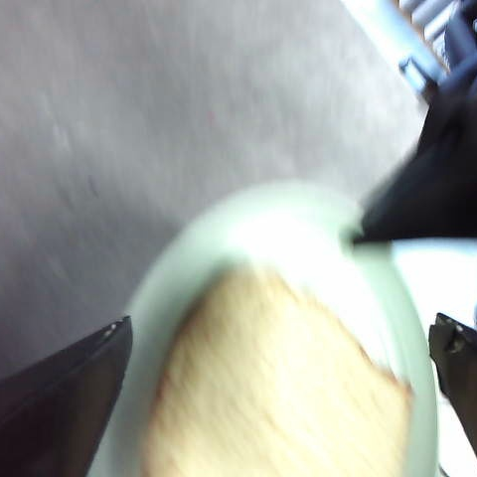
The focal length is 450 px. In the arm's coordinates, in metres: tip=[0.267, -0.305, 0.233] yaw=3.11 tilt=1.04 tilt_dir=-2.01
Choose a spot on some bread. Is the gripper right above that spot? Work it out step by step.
Bread: pixel (275, 387)
Spot straight below the gripper: (220, 363)
Offset right in the image ≈ 0.018 m
Offset up in the image ≈ -0.007 m
Image right, in the arm's axes = (cos(yaw), sin(yaw)) = (cos(3.11), sin(3.11)) = (-1.000, 0.032)
Image up, in the arm's axes = (-sin(yaw), cos(yaw)) = (-0.032, -1.000)
Move = offset right · image right + offset up · image up = 0.018 · (-1.000, 0.032) + (-0.007) · (-0.032, -1.000) = (-0.018, 0.008) m
New position = tip + move = (0.267, -0.305) + (-0.018, 0.008) = (0.249, -0.297) m
Length of the move = √((-0.018)² + 0.008²) = 0.01970 m
Lined up (within 0.02 m)? 0.01970 < 0.02, so yes
